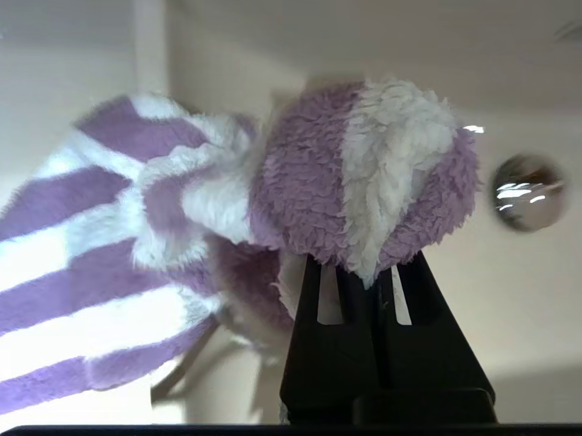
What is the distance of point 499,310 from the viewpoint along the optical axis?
1.043 feet

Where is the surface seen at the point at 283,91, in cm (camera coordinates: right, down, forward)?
(-0.5, -9.4, 29.6)

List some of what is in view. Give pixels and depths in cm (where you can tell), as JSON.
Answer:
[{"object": "cloth", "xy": [367, 266]}, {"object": "plug", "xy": [528, 192], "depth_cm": 33.5}, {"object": "towel", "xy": [358, 175]}]

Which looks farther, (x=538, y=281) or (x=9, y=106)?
(x=538, y=281)

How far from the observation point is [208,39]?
0.851 feet

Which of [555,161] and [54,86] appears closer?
[54,86]

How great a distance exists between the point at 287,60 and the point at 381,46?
2.83 inches

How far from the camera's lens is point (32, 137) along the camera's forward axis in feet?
0.817

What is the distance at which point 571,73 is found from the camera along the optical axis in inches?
12.96

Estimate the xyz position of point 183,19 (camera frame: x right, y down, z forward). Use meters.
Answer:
(-0.063, -0.118, 0.241)

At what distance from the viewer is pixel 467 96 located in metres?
0.330

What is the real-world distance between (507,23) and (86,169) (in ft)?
1.008

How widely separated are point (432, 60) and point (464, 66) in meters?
0.030

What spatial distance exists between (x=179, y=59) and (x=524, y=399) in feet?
1.183

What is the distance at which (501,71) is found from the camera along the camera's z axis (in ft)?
1.050

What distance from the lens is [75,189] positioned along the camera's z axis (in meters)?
0.244

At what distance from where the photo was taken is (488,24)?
0.281 metres

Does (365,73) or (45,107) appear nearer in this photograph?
(45,107)
